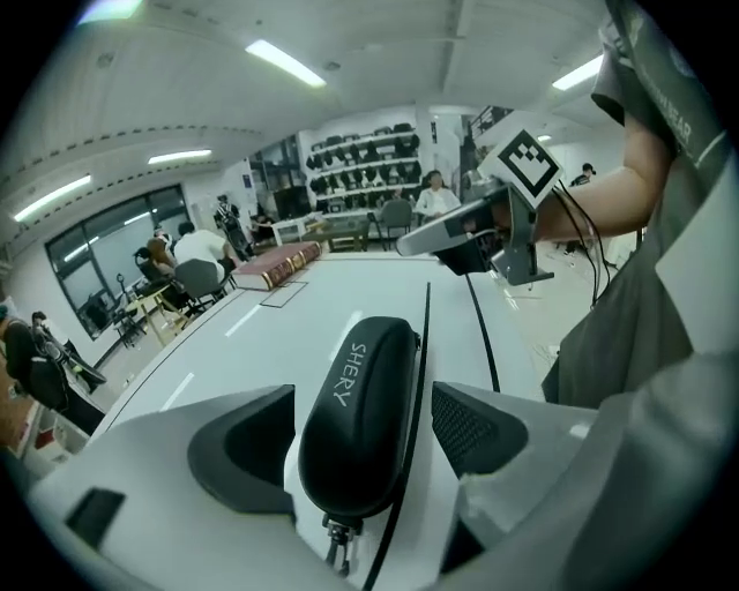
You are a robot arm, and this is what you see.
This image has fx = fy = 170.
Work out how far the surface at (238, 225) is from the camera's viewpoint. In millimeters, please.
2971 millimeters
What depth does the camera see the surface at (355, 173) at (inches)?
101.6 inches
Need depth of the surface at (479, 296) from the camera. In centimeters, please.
25.8 centimeters
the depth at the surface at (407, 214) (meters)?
2.353 meters
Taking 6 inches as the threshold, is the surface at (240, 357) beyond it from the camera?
Yes
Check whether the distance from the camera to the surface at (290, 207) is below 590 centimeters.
Yes
